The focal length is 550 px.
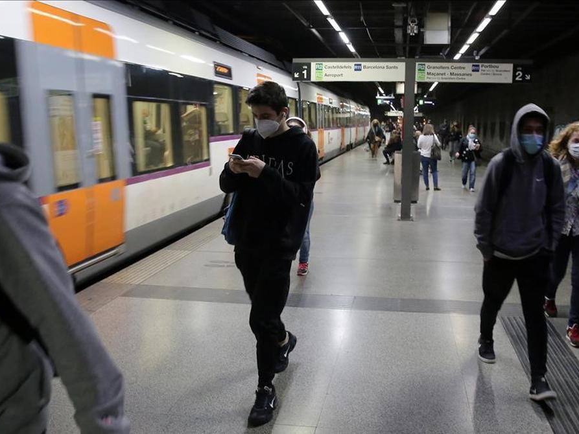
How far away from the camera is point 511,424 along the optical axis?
314 cm

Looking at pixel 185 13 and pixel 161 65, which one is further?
pixel 185 13

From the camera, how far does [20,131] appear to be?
421cm

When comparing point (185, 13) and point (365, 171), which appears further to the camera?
point (365, 171)

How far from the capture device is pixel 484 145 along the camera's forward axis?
36.6 meters

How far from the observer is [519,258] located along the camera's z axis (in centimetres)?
341

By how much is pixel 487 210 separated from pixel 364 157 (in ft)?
72.6

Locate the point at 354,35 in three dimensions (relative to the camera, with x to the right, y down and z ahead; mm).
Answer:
(2523, -7095, 21755)

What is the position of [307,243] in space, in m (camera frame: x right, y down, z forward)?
(0.20, 0.29, 6.09)

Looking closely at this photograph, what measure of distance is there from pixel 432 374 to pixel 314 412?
950 millimetres

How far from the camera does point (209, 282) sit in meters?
5.78

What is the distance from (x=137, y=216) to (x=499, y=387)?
417 centimetres

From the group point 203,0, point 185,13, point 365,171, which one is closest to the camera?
point 185,13

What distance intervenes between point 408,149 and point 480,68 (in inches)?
85.4

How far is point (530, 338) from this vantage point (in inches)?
134

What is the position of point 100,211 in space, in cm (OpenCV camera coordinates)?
(-186, -5, 533)

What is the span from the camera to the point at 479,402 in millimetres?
3374

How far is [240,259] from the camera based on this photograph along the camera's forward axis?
3.16 meters

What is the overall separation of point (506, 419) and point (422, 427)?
1.63 feet

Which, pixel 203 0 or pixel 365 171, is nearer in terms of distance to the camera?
pixel 203 0

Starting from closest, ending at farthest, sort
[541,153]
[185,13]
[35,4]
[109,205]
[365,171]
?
[541,153]
[35,4]
[109,205]
[185,13]
[365,171]

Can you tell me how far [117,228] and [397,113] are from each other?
3218 centimetres

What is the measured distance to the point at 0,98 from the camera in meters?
4.03
